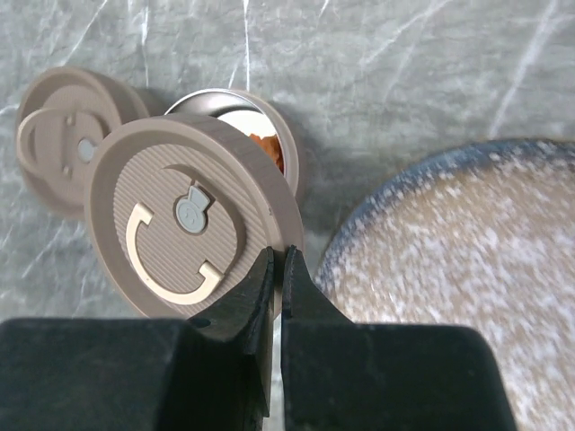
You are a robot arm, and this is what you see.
* **closer: the spot at (298,140) or the spot at (90,292):** The spot at (298,140)
* **the spot at (175,407) z-depth:** 0.033 metres
* **measured distance the spot at (182,174) to the spot at (131,144):** 0.029 metres
* **distance to the spot at (435,122) minus distance to the spot at (284,236):** 0.111 metres
* **the spot at (435,122) / the spot at (298,140) distance:** 0.100 metres
* **the spot at (131,144) camera distance:** 0.155 metres
